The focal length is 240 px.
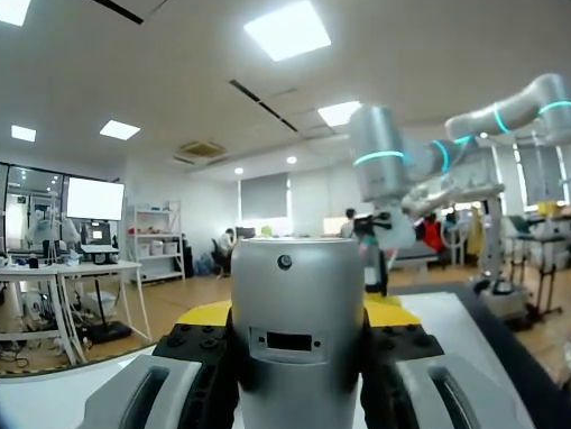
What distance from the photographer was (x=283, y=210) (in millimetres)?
5557

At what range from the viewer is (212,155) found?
474.6 cm

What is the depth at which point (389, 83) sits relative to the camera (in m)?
2.381

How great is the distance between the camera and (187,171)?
17.609 ft

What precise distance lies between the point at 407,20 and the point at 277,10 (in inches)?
44.43

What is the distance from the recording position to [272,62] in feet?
6.799

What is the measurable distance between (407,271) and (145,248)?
4.751 metres

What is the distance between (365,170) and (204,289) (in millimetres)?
4090

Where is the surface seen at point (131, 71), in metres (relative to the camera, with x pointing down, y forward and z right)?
(-1.484, 1.806, -1.693)

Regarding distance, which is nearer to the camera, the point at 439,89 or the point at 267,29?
the point at 267,29

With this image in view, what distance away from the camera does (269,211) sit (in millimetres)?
5668

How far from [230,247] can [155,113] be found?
12.036 ft

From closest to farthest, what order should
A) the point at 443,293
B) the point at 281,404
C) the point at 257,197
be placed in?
the point at 281,404
the point at 443,293
the point at 257,197

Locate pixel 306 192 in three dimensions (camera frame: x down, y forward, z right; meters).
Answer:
(-0.499, 5.417, 0.486)

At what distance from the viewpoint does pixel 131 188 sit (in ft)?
13.730

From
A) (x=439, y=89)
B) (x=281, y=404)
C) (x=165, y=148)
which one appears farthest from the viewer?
(x=165, y=148)

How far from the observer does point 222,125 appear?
3.434m

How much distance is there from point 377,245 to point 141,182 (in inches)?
204.52

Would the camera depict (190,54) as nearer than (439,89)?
Yes

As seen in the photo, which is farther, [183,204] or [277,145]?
[183,204]

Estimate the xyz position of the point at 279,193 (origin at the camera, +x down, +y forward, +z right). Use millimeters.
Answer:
(-488, 5609, -134)

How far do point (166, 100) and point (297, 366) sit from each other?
325.1 centimetres

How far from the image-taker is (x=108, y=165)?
14.307ft
